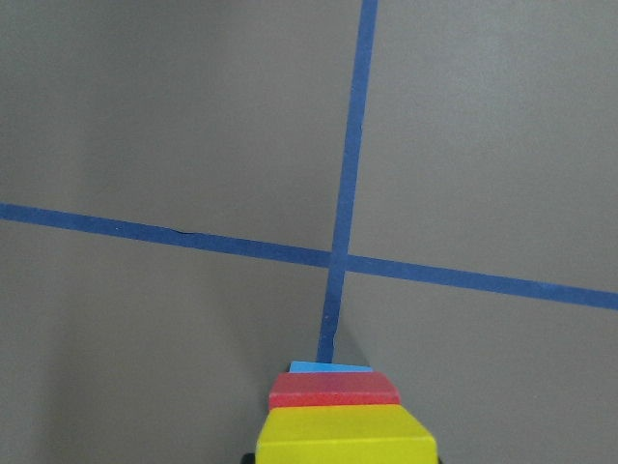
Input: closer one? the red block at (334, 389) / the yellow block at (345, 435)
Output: From the camera's viewpoint, the closer of the red block at (334, 389) and the yellow block at (345, 435) is the yellow block.
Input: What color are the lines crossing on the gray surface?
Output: Blue
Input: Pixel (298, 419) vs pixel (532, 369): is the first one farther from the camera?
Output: Nope
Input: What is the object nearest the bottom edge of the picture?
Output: It is a yellow block.
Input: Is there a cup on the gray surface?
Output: No, there isn't.
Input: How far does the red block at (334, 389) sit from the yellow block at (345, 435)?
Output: The distance of the yellow block at (345, 435) from the red block at (334, 389) is about 4.4 centimeters.
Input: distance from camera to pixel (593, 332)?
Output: Pixel (593, 332) appears at a camera distance of 26.6 centimeters.
